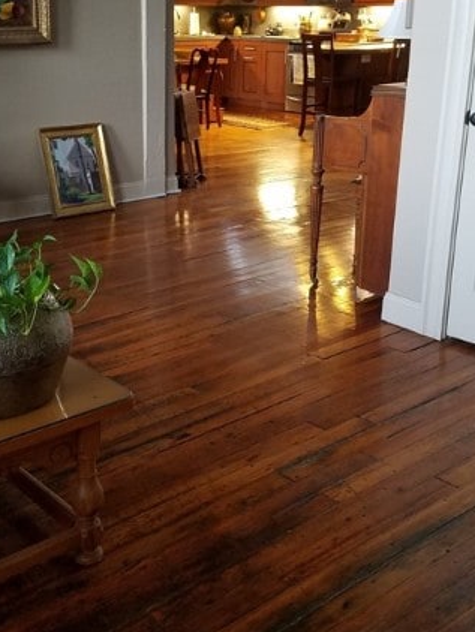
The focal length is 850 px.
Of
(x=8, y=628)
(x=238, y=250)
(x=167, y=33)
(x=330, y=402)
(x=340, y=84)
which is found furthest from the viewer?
(x=340, y=84)

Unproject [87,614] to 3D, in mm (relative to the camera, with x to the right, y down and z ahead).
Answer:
(-347, 691, 1985)

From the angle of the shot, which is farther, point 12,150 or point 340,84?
point 340,84

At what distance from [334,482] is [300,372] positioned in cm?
80

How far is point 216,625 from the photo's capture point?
1.96m

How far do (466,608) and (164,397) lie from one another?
1.35m

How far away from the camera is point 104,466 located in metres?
2.60

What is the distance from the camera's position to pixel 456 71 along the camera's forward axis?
3309 millimetres

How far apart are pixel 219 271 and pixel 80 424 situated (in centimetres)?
259

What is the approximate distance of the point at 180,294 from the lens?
162 inches

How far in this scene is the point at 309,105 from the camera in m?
9.20

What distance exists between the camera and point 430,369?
11.0 feet

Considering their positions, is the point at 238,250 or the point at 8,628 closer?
the point at 8,628

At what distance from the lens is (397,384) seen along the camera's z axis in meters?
3.20

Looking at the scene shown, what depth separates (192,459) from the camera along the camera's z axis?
2654 millimetres

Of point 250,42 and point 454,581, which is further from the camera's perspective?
point 250,42

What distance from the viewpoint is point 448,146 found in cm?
340

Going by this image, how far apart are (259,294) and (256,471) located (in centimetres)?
165

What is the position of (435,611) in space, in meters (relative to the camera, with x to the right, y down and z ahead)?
(0.46, 0.69, 2.02)

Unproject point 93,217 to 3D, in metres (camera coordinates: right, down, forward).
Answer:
(-0.94, -0.64, 5.53)

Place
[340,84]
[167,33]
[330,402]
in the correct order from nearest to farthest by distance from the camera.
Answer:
1. [330,402]
2. [167,33]
3. [340,84]

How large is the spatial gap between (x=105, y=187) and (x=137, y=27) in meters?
1.10

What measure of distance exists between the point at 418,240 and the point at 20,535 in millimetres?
2132
